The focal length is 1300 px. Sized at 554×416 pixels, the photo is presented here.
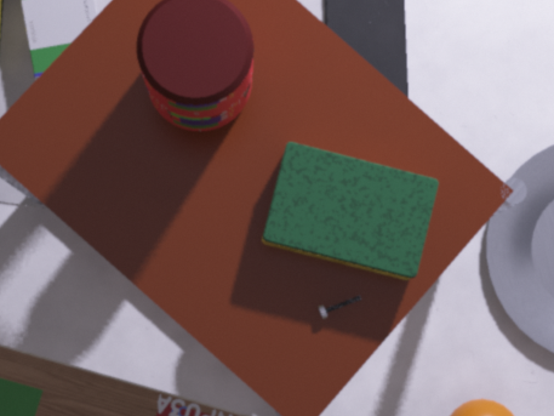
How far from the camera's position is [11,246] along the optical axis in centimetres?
122.6

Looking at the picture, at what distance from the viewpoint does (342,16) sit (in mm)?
1249

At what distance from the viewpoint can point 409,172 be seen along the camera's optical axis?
2.945 ft

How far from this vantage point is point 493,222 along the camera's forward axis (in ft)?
4.023

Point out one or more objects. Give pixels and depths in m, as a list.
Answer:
- phone (369, 5): 1.251 m

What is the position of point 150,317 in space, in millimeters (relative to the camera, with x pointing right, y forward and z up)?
(-117, 1224, -102)

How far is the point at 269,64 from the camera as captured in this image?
935mm

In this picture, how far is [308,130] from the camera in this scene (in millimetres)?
931

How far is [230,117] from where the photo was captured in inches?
35.78

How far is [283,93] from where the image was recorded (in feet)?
3.061
